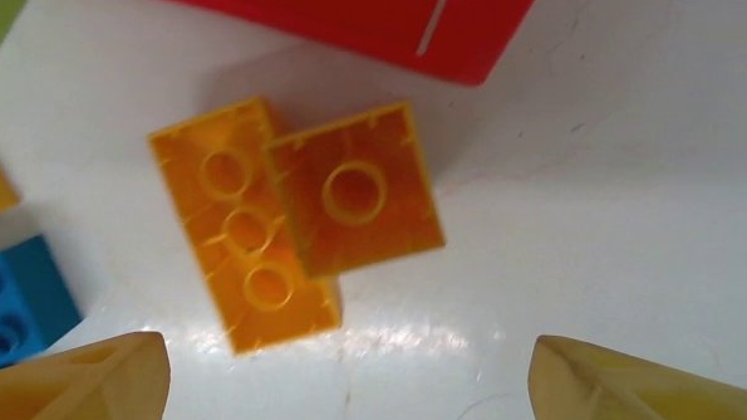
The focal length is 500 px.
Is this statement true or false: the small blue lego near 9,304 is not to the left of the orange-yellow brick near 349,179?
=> false
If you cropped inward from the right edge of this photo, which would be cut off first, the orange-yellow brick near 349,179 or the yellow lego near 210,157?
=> the orange-yellow brick
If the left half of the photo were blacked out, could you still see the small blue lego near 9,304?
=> no
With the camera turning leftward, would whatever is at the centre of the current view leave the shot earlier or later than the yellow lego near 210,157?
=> earlier
